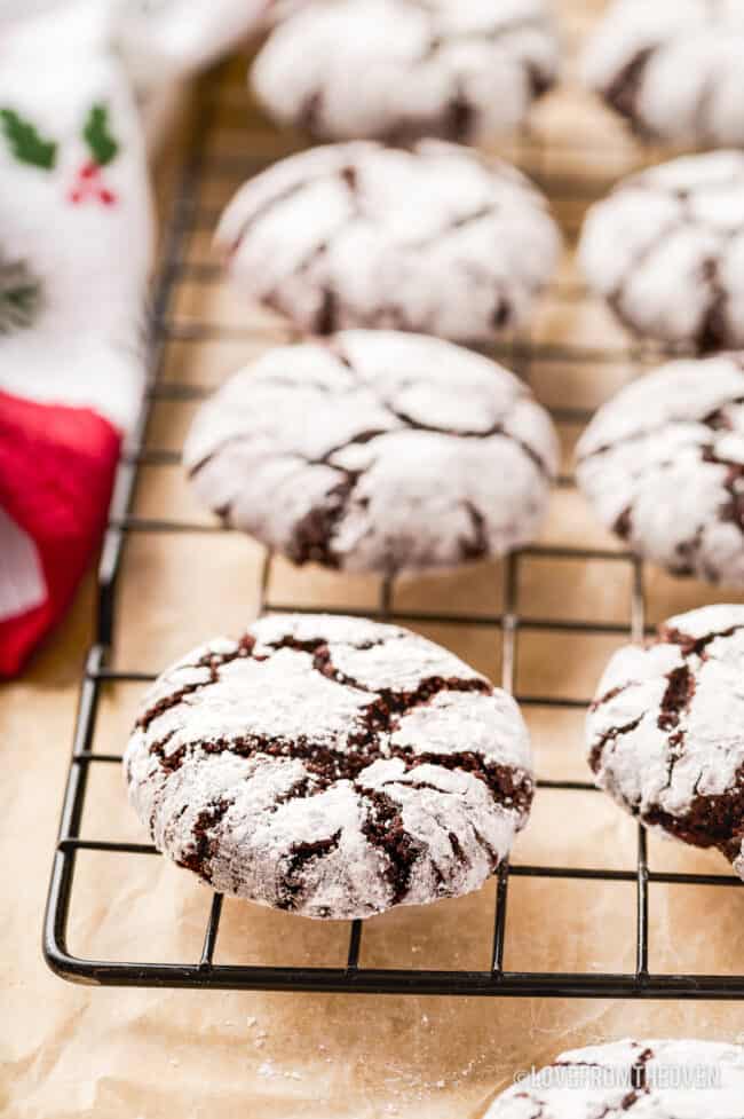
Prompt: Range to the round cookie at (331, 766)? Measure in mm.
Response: 325 mm

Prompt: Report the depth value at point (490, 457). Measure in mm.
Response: 374 mm

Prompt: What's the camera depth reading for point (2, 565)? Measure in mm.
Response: 392 mm

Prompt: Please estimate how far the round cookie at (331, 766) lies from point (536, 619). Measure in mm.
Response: 85 mm

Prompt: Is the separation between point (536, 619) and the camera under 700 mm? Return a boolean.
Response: true

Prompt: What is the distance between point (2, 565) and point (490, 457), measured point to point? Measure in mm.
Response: 95 mm

